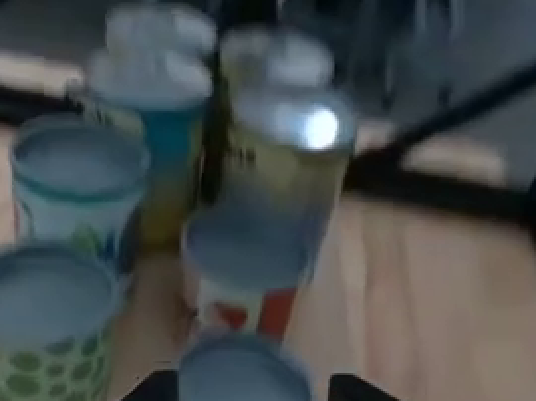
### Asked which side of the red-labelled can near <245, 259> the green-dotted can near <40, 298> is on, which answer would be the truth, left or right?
Left

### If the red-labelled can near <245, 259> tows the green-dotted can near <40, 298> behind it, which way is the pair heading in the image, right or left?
Right

